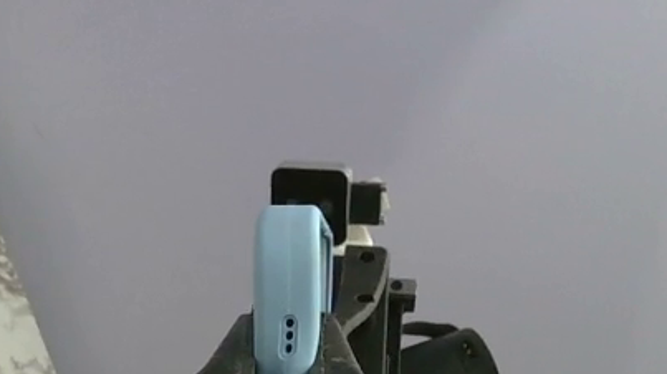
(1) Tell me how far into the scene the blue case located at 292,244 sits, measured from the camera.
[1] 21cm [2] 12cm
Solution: [2]
